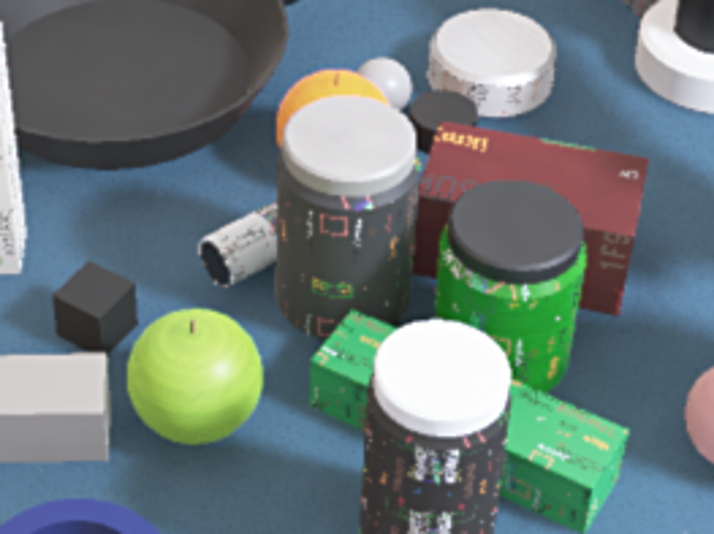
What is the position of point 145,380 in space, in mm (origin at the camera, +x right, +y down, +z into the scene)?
(-114, 62, 944)

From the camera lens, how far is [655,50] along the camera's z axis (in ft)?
3.946

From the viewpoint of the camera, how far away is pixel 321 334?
1.032 metres

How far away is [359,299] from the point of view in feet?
3.315

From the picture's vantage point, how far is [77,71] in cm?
121.2

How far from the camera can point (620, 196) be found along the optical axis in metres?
1.044

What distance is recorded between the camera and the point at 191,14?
1264mm

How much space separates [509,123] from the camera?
1.193 m

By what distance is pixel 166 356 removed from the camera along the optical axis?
940mm

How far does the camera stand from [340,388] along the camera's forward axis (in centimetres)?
98.0
